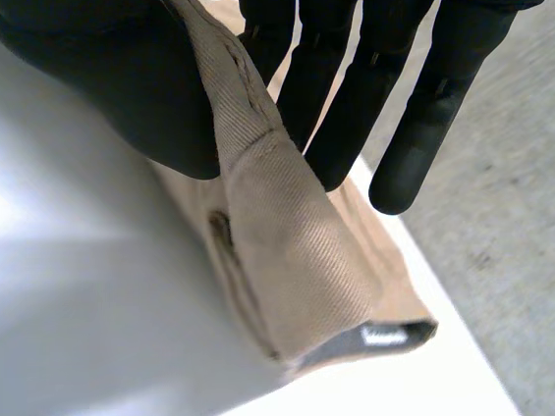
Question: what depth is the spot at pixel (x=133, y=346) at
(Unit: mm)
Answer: Roughly 166 mm.

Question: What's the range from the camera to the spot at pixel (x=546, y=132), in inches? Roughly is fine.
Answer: Roughly 21 in.

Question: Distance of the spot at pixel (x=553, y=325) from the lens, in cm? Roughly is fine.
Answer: Roughly 52 cm.

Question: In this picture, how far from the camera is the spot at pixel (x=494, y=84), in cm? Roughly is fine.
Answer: Roughly 57 cm.

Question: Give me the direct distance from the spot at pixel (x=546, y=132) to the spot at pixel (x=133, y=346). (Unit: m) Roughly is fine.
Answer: Roughly 0.59 m.

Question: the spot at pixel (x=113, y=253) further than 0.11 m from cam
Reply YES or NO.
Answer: YES.

